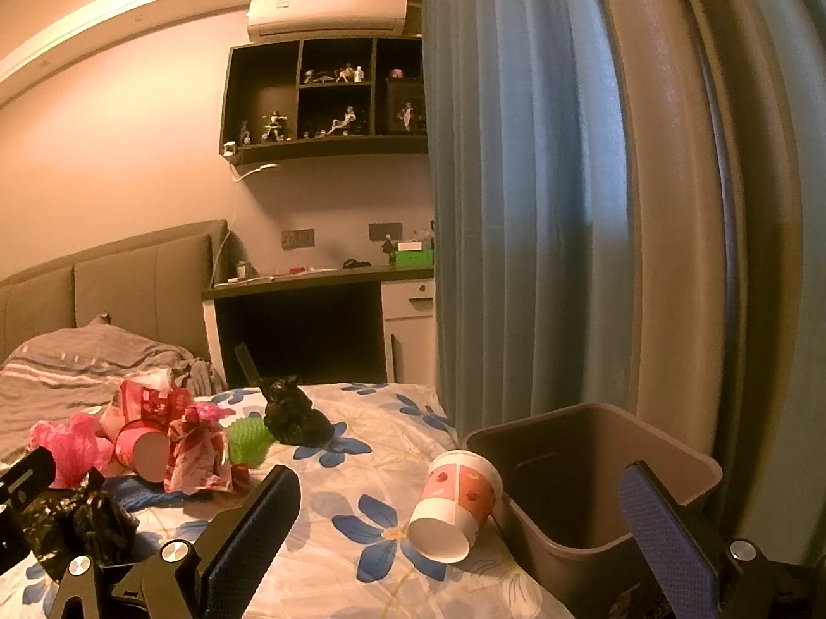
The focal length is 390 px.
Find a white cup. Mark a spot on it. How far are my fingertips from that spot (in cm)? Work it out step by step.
Where the fingertips would meet: pixel (460, 470), depth ≈ 12.9 cm
White cup: pixel (455, 507), depth ≈ 28.4 cm
Forward = object depth − fingertip depth = 28.4 − 12.9 = 15.5 cm
Right of the fingertips ≈ -0.2 cm
Down from the fingertips ≈ 7.3 cm
Distance = √(forward² + right² + down²) = √(15.5² + (-0.2)² + 7.3²) = 17.1 cm
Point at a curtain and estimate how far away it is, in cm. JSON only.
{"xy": [521, 202], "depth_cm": 80.4}
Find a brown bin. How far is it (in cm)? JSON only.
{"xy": [590, 474], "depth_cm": 53.5}
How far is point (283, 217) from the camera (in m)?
1.76
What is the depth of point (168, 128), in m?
1.36
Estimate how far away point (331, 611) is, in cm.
22.5
